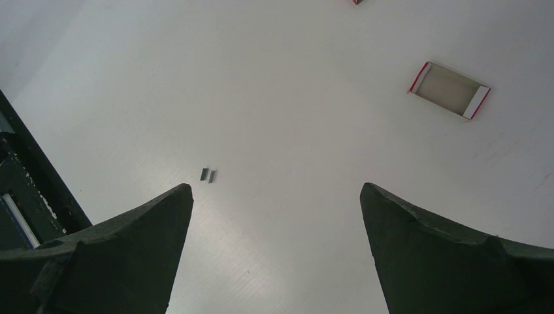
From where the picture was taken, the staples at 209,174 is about 36 cm away.
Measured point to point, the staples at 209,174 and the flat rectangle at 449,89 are 29 cm apart.
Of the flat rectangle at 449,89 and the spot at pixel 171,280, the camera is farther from the flat rectangle at 449,89.
